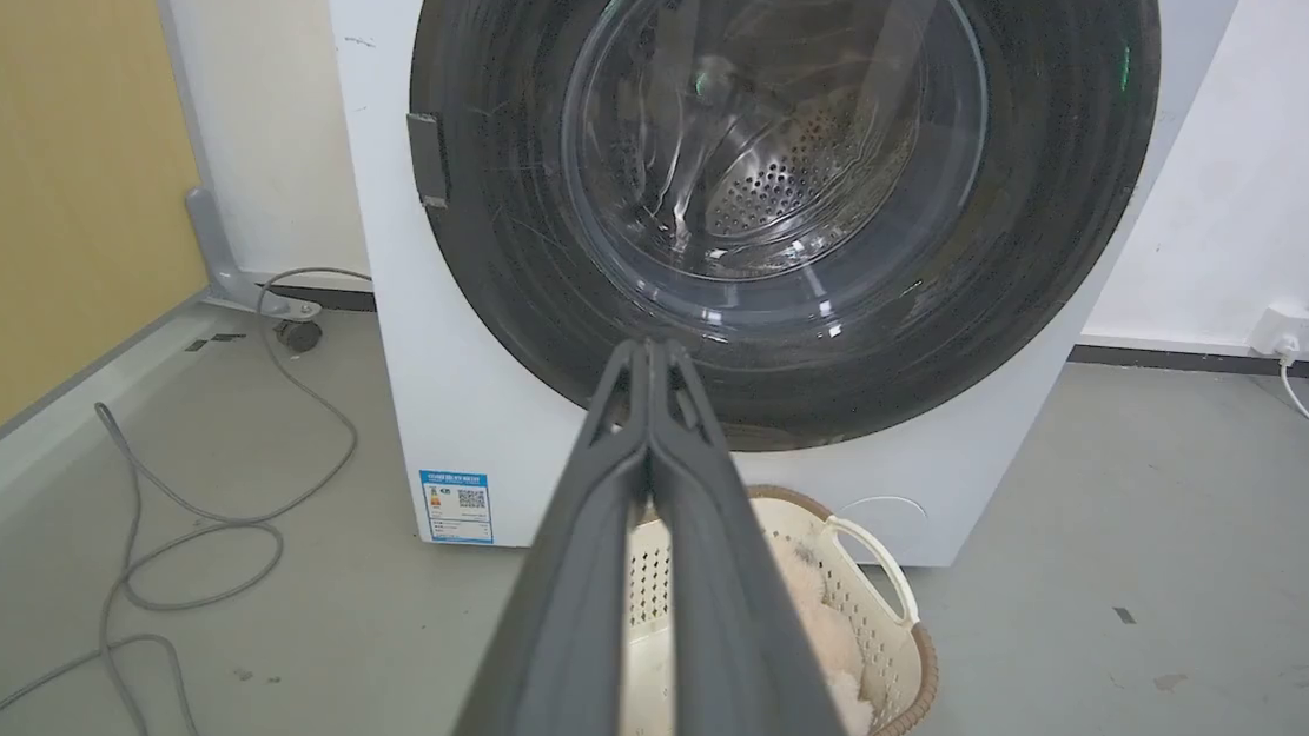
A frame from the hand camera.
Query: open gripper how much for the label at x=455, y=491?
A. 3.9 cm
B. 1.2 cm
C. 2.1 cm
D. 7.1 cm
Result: D. 7.1 cm
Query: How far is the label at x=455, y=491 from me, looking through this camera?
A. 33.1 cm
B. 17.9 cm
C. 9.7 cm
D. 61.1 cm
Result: D. 61.1 cm
